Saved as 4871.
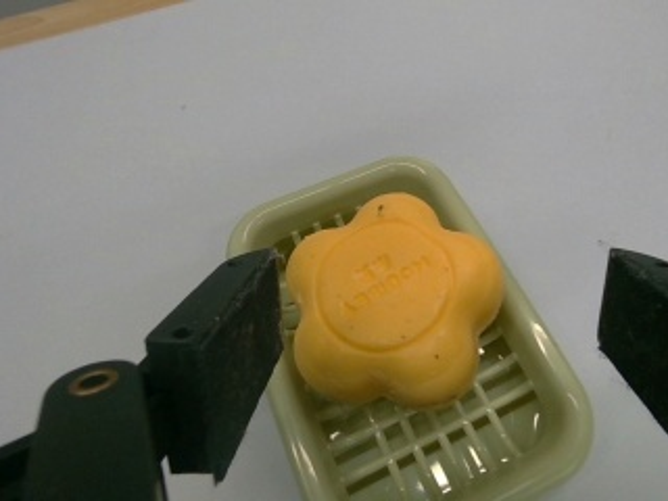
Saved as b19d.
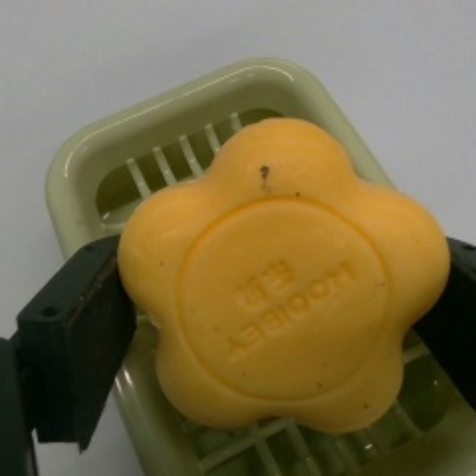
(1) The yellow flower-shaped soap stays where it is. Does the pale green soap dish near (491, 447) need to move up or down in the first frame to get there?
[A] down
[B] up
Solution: [B] up
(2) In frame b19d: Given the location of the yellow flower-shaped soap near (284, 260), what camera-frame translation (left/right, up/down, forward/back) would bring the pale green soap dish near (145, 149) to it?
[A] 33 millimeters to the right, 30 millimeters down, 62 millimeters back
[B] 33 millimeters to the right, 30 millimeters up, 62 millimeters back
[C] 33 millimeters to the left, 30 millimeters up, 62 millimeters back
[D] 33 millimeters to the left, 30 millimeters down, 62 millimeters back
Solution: [A] 33 millimeters to the right, 30 millimeters down, 62 millimeters back
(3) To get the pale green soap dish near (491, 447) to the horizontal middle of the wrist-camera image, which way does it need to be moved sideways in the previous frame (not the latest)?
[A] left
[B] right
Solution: [A] left
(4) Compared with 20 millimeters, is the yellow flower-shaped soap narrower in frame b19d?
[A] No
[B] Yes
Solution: [A] No
